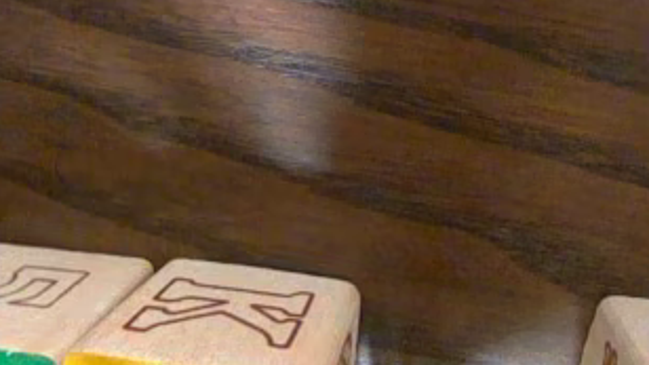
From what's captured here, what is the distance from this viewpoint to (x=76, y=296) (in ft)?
0.299

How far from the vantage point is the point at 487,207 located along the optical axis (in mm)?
94

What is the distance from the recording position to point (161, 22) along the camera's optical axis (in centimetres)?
9.5

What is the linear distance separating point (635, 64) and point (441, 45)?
0.97 inches

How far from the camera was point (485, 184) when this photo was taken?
0.093 m

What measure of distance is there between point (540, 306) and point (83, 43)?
74 mm

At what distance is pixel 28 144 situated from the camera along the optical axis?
103mm

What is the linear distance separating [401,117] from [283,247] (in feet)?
0.084

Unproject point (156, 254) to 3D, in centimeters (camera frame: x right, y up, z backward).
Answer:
(-2.5, -1.1, -10.4)

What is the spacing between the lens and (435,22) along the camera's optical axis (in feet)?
0.294

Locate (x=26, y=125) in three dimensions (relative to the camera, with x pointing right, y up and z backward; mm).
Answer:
(-43, 8, -102)

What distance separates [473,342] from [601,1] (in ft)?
0.162

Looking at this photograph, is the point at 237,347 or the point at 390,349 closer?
the point at 237,347

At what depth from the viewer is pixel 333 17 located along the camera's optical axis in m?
0.091

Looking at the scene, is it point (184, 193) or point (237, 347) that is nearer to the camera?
point (237, 347)

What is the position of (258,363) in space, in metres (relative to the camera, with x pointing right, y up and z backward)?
(-0.007, -0.021, -0.077)

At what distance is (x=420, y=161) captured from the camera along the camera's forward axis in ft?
0.308

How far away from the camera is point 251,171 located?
0.322 ft

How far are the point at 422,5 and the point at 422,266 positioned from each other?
3.5 centimetres

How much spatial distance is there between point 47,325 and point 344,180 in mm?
43
